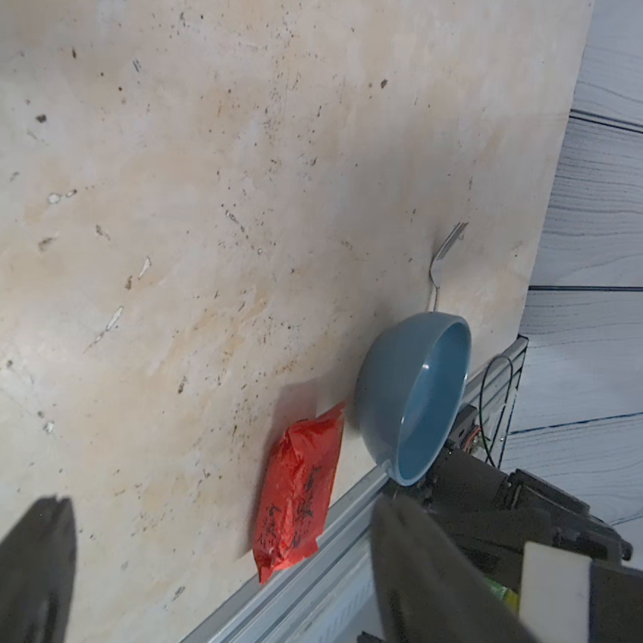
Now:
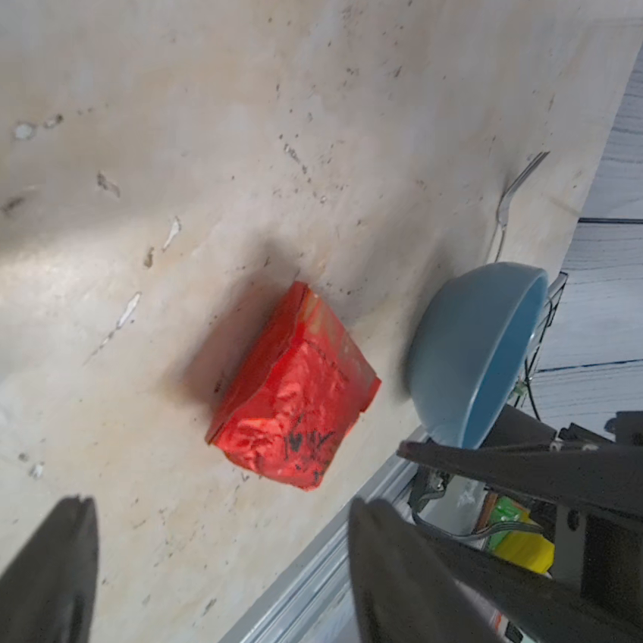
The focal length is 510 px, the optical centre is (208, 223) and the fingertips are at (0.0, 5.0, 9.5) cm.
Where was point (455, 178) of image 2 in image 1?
[380, 241]
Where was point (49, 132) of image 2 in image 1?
[68, 199]
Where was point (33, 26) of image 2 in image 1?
[62, 140]
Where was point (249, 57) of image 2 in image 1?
[196, 154]
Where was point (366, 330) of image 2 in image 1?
[309, 362]
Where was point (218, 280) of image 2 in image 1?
[179, 303]
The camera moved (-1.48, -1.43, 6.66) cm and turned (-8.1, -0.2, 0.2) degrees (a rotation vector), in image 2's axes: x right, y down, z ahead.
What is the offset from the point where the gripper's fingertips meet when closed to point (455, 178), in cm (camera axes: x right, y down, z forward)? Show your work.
Match in image 1: (380, 241)
Lens distortion: small
Without the rotation = (380, 241) rotated by (8.1, 0.2, -0.2) degrees = (383, 168)
Parallax in x = 383 − 455 = -72 px
Pixels from centre = 383 − 208 = 175 px
Depth = (focal length × move right − pixels from centre × move ahead) ÷ parallax = (510 × (-1.48) − 175 × 6.66) ÷ (-72) = (-754.8 − 1165.5) ÷ (-72) = -1920.3 ÷ (-72) = 26.7 cm
Right of the camera ≈ 12.9 cm
Down from the camera ≈ -2.2 cm
Offset = (right, down, depth) − fingertips = (12.9, -2.2, 26.7) − (0.0, 5.0, 9.5) = (12.9, -7.2, 17.2) cm
Would closing now pinch that exact spot? no
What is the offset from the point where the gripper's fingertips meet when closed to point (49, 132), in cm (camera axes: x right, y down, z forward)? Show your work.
Match in image 1: (68, 199)
Lens distortion: small
Without the rotation = (68, 199) rotated by (8.1, 0.2, -0.2) degrees = (67, 126)
Parallax in x = 67 − 49 = 18 px
Pixels from centre = 67 − 208 = -141 px
Depth = (focal length × move right − pixels from centre × move ahead) ÷ parallax = (510 × (-1.48) − (-141) × 6.66) ÷ 18 = (-754.8 − (-939.06)) ÷ 18 = 184.26 ÷ 18 = 10.2 cm
Right of the camera = (x − centre x) × depth ÷ focal length = (49 − 208) × 10.2 ÷ 510 = -3.2 cm
Down from the camera = (y − centre y) × depth ÷ focal length = (132 − 223) × 10.2 ÷ 510 = -1.8 cm
Offset = (right, down, depth) − fingertips = (-3.2, -1.8, 10.2) − (0.0, 5.0, 9.5) = (-3.2, -6.8, 0.7) cm
Would closing now pinch that exact spot? no
